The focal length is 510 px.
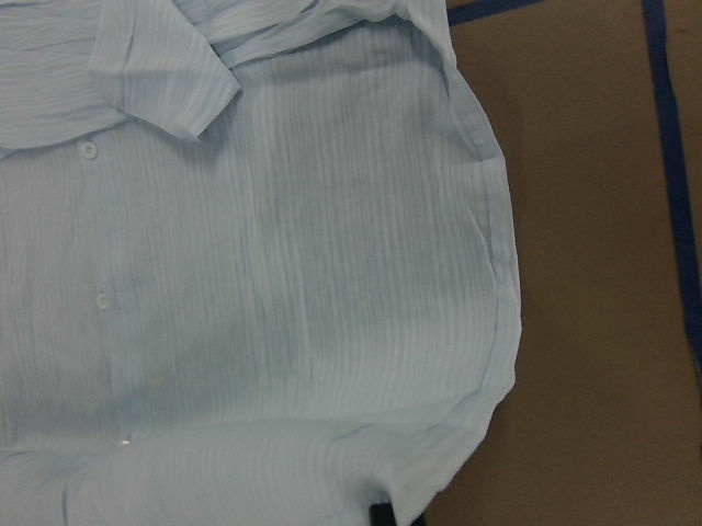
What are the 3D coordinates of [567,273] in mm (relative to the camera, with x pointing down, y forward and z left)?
(7, 277, -117)

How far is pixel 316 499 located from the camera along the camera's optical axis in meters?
0.18

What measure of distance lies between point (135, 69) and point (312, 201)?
6.25 inches

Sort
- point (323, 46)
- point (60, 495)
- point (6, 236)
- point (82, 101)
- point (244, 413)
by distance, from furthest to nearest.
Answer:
point (6, 236) > point (82, 101) > point (244, 413) > point (323, 46) > point (60, 495)

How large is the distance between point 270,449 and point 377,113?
19.7 centimetres

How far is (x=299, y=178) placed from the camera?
1.050 ft

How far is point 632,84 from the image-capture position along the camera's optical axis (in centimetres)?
26.4

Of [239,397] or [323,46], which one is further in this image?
[239,397]

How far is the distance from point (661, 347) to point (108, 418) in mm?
365

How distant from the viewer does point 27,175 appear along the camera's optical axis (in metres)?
0.39

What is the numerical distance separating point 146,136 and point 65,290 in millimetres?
133

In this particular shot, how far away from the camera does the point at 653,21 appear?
0.851 ft

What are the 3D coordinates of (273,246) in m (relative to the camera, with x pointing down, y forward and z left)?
(-0.010, 0.327, 0.051)

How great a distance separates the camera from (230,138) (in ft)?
1.09

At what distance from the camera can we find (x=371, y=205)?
1.008 feet

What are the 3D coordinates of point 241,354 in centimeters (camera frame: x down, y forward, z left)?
(6.2, 33.8, 7.4)

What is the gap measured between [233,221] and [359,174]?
9.1 cm

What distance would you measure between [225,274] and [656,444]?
0.27 m

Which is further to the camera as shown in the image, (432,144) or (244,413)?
(244,413)

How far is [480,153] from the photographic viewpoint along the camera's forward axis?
0.28 meters

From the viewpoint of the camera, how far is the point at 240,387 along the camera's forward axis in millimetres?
340

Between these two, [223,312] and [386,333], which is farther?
[223,312]

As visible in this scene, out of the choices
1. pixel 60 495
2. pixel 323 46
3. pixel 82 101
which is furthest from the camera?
pixel 82 101
